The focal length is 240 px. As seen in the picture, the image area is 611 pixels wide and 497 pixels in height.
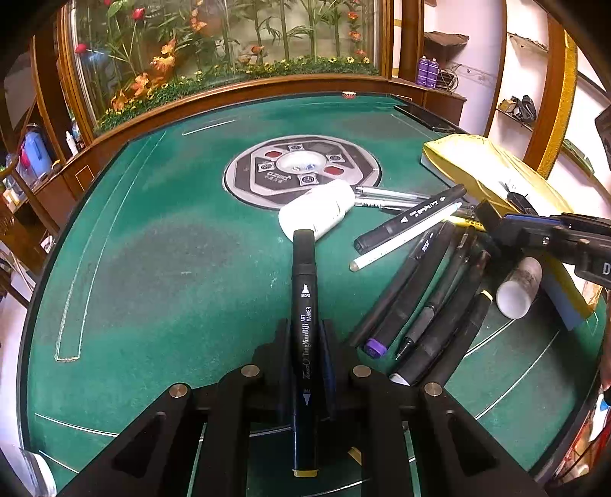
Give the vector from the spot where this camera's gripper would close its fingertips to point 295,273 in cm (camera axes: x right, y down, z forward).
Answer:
(-0.3, -2.9, 0.3)

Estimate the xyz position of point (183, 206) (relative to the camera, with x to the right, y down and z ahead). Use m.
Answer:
(-0.134, -0.065, 0.236)

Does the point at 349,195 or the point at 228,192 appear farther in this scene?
the point at 228,192

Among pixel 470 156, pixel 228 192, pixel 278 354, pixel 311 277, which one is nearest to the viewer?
pixel 278 354

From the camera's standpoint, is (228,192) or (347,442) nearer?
(347,442)

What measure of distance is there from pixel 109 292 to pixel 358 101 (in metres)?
0.647

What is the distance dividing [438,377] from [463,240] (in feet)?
0.426

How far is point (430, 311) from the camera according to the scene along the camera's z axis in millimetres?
137

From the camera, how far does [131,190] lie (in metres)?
0.280

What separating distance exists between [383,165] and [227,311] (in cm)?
25.0

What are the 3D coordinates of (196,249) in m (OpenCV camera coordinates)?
(-0.094, -0.013, 0.193)

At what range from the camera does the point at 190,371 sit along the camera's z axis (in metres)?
0.129

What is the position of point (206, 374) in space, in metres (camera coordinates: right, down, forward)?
(-0.060, 0.070, 0.128)

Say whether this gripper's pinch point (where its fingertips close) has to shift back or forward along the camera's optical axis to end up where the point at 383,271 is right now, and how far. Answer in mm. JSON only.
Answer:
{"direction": "forward", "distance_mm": 39}

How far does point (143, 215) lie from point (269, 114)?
34.6cm

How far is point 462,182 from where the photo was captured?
213mm

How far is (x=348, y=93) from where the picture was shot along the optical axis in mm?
516

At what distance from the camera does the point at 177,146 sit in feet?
1.202

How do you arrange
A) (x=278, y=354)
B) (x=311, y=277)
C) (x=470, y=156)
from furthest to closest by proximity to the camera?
(x=470, y=156)
(x=311, y=277)
(x=278, y=354)

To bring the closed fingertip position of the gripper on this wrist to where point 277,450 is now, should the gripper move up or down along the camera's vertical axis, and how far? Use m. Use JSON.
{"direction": "down", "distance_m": 0.068}

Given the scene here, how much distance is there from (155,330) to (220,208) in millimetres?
136

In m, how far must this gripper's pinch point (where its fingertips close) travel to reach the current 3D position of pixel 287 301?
0.031

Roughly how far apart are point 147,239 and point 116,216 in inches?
4.08

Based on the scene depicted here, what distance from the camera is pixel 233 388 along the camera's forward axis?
68mm

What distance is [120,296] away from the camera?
0.165m

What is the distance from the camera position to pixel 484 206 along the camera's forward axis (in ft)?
0.447

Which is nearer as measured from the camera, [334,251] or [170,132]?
[334,251]
